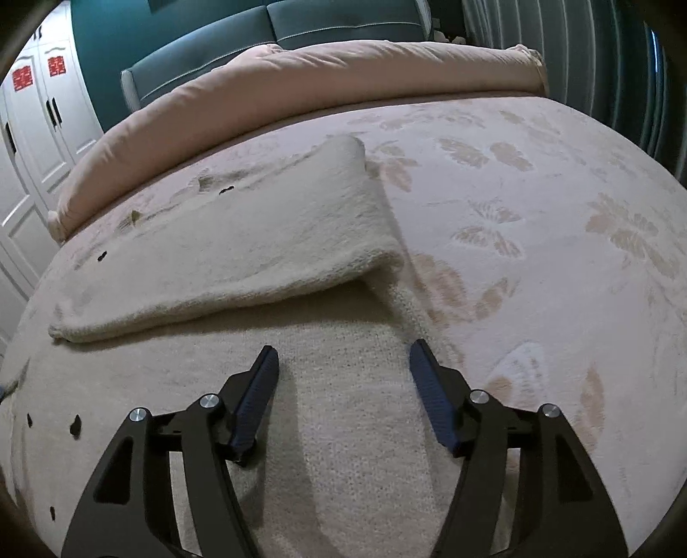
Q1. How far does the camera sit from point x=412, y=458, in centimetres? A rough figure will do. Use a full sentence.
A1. Point x=412, y=458 lies at roughly 9 cm from the camera.

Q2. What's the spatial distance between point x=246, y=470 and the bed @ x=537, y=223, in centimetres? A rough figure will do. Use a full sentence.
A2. Point x=246, y=470 and the bed @ x=537, y=223 are 24 cm apart.

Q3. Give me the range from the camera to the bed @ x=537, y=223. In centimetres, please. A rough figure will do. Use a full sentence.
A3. Seen from the camera, the bed @ x=537, y=223 lies at a depth of 16 cm.

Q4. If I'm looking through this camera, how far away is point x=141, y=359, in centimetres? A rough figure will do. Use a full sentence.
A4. Point x=141, y=359 is at a depth of 14 cm.

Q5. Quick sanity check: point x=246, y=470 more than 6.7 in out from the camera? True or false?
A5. false

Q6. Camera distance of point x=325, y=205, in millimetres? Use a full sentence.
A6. Seen from the camera, point x=325, y=205 lies at a depth of 182 mm.

